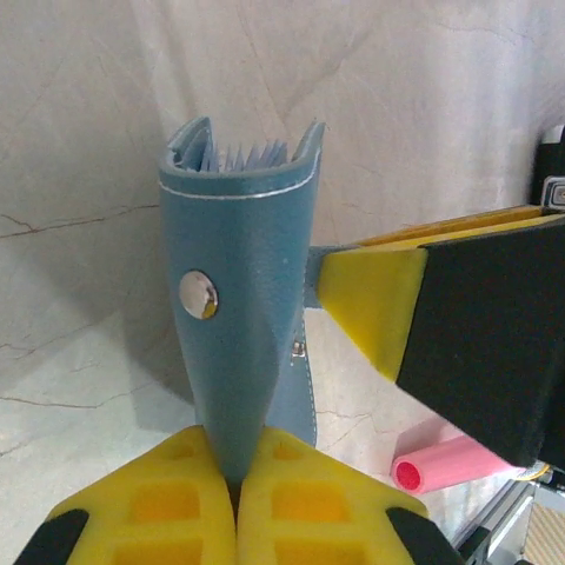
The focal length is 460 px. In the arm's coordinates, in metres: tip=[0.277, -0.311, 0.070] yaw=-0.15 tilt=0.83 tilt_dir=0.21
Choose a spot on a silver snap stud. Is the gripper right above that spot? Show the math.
Silver snap stud: at (200, 294)
Going straight down, the gripper lands at: (103, 388)
Offset right in the image ~ -0.018 m (measured in the arm's xy plane; from this camera angle, the point appears right of the landing spot)
Offset up in the image ~ 0.038 m
Image right, in the arm's axes = (cos(yaw), sin(yaw)) = (cos(-0.15), sin(-0.15)) = (0.989, -0.149)
Image up, in the arm's axes = (-sin(yaw), cos(yaw)) = (0.149, 0.989)
Move = offset right * image right + offset up * image up = -0.018 * (0.989, -0.149) + 0.038 * (0.149, 0.989) = (-0.012, 0.040) m
New position = tip + move = (0.277, -0.311) + (-0.012, 0.040) = (0.265, -0.271) m
Length of the move = sqrt((-0.012)**2 + 0.040**2) = 0.042 m
Lined up (within 0.02 m)? 0.042 >= 0.02, so no
